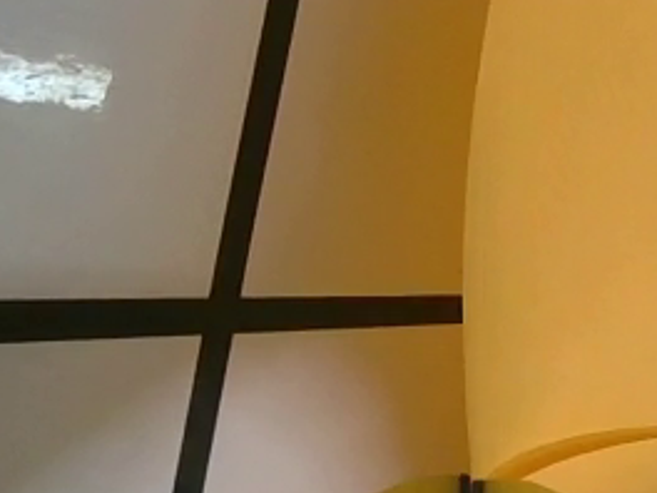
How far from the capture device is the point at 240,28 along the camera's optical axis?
0.326 ft

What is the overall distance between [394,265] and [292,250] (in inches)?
0.65

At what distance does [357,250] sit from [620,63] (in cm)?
3.8

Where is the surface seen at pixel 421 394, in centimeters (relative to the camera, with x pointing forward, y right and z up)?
(13.2, 1.3, -2.0)

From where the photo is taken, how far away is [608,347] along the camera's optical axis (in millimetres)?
127

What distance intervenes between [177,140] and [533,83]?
38 millimetres

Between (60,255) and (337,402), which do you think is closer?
(60,255)

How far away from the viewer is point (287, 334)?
11.4 centimetres

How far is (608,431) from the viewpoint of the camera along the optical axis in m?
0.133

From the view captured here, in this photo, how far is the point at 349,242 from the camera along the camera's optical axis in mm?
117

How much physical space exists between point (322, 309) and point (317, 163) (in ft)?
0.058

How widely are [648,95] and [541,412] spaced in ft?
0.134

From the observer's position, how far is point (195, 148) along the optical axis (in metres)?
0.100

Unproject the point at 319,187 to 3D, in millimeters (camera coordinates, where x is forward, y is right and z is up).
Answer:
(112, -1, 7)

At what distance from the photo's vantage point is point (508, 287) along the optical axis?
0.115 metres

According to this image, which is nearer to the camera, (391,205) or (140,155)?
(140,155)

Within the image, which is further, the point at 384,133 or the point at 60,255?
the point at 384,133

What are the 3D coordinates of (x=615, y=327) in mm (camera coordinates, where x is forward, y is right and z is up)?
(128, 38, -11)

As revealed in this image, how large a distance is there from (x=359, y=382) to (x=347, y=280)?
0.56 inches

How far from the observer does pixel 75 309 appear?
0.097m

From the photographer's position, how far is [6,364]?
0.307 ft
